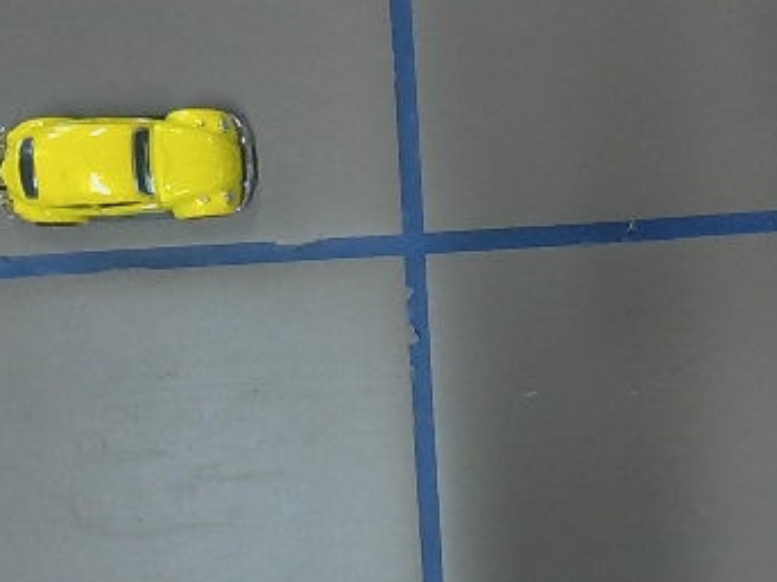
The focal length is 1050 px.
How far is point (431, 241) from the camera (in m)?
0.490
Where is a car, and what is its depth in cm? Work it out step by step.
Location: (66, 170)
Endpoints: (121, 119), (126, 214)
Size in the image = sqrt((126 - 121)^2 + (214 - 119)^2) = 95 px
Actual size ≈ 4.1 cm
Distance = focal length * actual size / size in the image = 1050 * 4.1 / 95 = 45.3 cm
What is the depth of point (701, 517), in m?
0.507
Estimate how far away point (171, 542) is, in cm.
50.4
